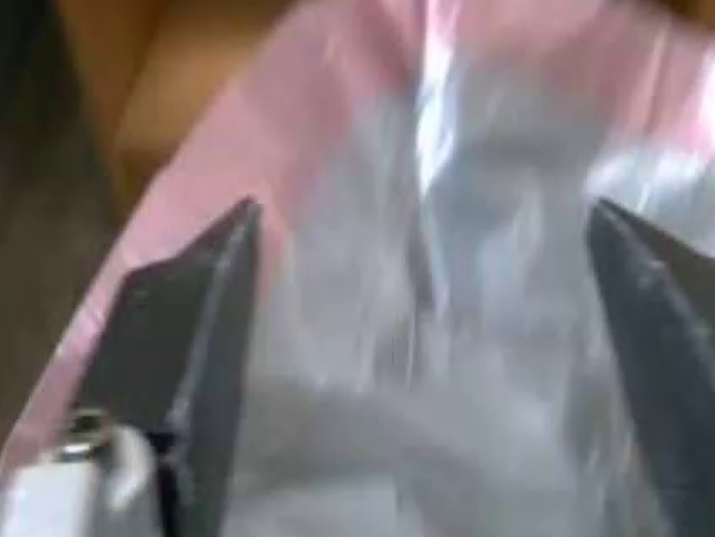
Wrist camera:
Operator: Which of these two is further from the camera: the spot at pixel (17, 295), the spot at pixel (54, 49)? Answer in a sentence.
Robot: The spot at pixel (54, 49) lies farther out.
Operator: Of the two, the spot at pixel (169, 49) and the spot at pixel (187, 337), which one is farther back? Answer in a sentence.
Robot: The spot at pixel (169, 49) is the more distant one.
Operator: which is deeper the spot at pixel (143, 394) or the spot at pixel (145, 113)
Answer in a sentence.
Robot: The spot at pixel (145, 113) is deeper.
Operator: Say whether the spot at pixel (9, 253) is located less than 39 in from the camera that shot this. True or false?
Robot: True
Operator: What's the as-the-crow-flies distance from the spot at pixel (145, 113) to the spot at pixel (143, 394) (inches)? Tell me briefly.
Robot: Roughly 19.2 in in a straight line.
